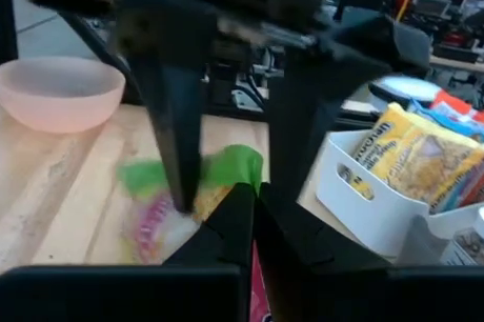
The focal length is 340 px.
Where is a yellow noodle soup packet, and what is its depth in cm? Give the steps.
Location: (414, 154)
Opposite edges: (380, 119), (462, 181)
Size in pixels = √((462 - 380)² + (181 - 119)²) = 103 px
Actual size ≈ 11.4 cm
Distance = focal length × actual size / size in pixels = 340 × 11.4 / 103 = 37.6 cm
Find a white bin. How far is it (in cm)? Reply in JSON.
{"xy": [377, 219], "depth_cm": 35.1}
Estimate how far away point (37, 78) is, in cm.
52.8
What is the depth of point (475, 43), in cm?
252.1
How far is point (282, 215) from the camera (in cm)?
7.9
